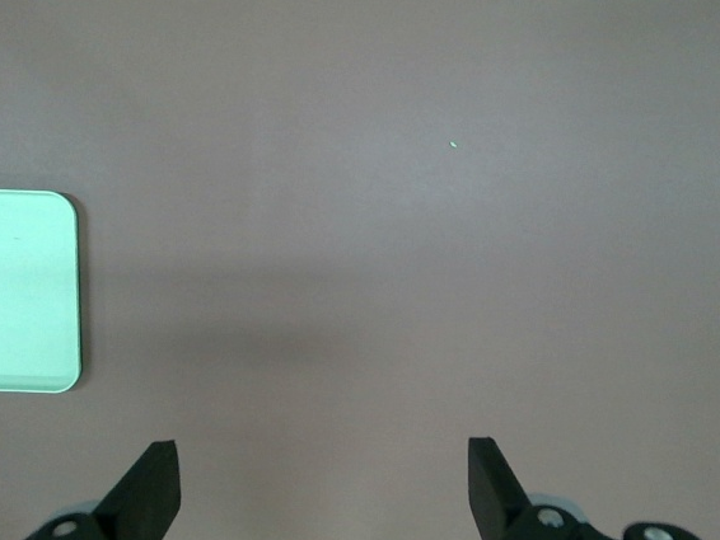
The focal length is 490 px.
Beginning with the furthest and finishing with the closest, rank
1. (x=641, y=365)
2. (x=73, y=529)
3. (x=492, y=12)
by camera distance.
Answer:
1. (x=641, y=365)
2. (x=492, y=12)
3. (x=73, y=529)

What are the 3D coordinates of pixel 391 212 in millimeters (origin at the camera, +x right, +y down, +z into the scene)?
(40, -73, 631)

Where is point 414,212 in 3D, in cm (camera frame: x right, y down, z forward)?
(6.9, -7.3, 63.1)

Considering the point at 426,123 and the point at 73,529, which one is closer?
the point at 73,529

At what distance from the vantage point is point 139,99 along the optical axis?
0.61 m

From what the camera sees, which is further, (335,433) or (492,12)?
(335,433)

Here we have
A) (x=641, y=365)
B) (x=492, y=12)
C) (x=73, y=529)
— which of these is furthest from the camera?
(x=641, y=365)

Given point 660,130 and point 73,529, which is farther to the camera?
point 660,130

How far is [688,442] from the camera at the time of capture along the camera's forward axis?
672 millimetres

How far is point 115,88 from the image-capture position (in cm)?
61.0

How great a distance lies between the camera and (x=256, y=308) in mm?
646

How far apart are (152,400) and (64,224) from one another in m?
0.26

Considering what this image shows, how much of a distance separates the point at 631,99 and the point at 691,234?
0.628 feet

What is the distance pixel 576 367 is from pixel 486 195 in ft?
0.86

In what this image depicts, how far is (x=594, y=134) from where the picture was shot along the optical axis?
2.031 ft

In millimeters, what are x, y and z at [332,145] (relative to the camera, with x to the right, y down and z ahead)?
(-35, -157, 620)

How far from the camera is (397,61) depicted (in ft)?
1.99

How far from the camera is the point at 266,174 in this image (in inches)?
24.58

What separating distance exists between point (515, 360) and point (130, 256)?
526mm

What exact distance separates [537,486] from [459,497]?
4.27 inches

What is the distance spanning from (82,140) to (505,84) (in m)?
0.54

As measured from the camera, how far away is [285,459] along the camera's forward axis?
673 millimetres

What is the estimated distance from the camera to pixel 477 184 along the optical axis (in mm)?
627
